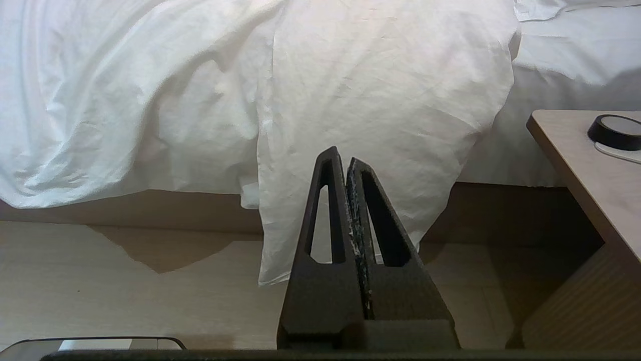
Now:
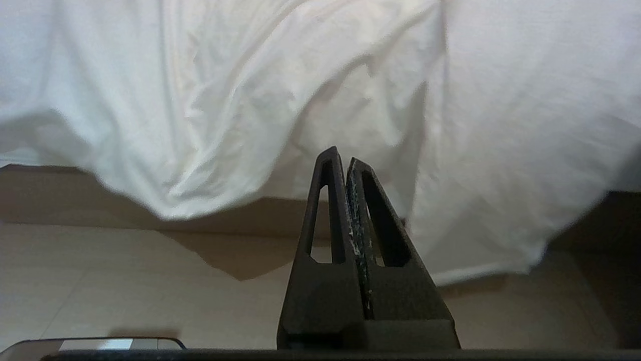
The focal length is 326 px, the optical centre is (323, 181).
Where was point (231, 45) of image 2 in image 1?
[91, 42]
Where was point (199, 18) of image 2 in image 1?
[66, 16]
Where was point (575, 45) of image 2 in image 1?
[396, 41]
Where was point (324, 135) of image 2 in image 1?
[180, 129]
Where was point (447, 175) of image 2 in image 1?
[281, 165]
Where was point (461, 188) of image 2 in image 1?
[297, 178]
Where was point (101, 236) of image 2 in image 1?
[30, 230]
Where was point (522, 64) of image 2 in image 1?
[343, 59]
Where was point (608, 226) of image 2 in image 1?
[513, 220]
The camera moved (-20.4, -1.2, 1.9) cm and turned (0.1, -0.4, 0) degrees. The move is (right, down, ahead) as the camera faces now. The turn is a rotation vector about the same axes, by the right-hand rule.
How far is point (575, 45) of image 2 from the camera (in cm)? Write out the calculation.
In image 1: (396, 41)
Lens distortion: small
Without the rotation = (396, 41) rotated by (-0.1, 0.4, 0) degrees = (398, 41)
Parallax in x = 398 - 575 = -177 px
Pixels from centre = 398 - 323 = 75 px
Depth = (focal length × move right - pixels from centre × move ahead) / parallax = (326 × (-20.4) - 75 × 1.9) / (-177) = (-6650.4 - 142.5) / (-177) = -6792.9 / (-177) = 38.4 cm
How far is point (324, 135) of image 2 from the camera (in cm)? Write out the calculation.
In image 1: (180, 129)
Lens distortion: small
Without the rotation = (180, 129) rotated by (-0.1, 0.4, 0) degrees = (183, 130)
Parallax in x = 183 - 324 = -141 px
Pixels from centre = 183 - 323 = -140 px
Depth = (focal length × move right - pixels from centre × move ahead) / parallax = (326 × (-20.4) - (-140) × 1.9) / (-141) = (-6650.4 - (-266)) / (-141) = -6384.4 / (-141) = 45.3 cm
